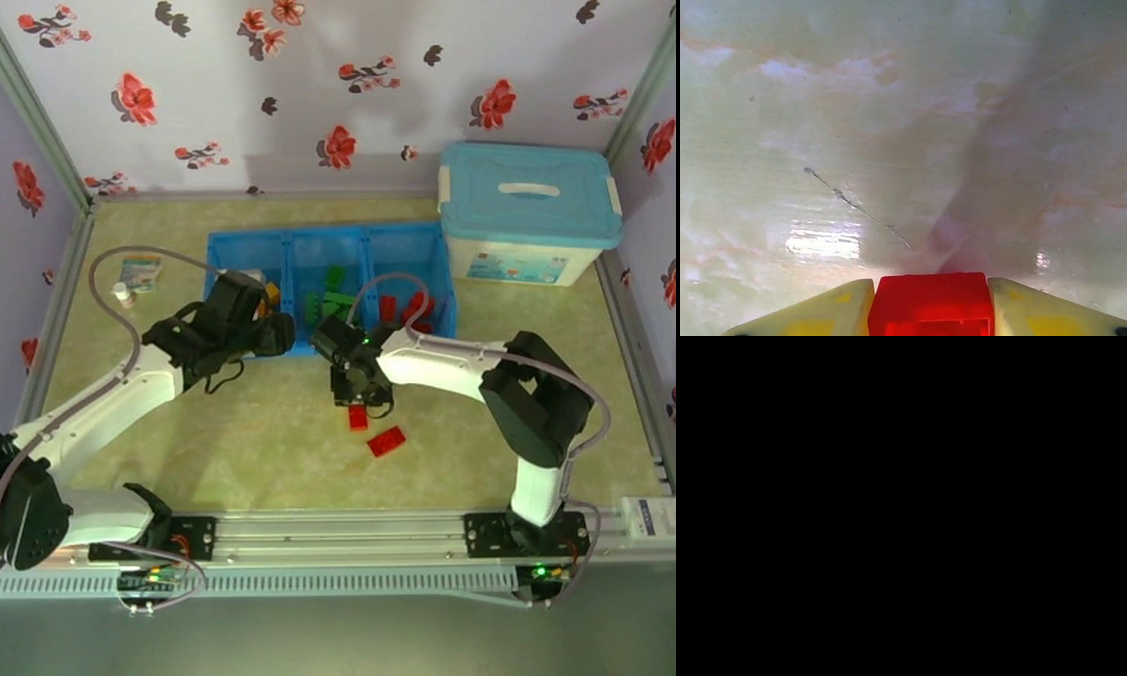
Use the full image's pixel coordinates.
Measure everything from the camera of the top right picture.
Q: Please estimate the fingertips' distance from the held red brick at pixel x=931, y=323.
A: 0.8cm.
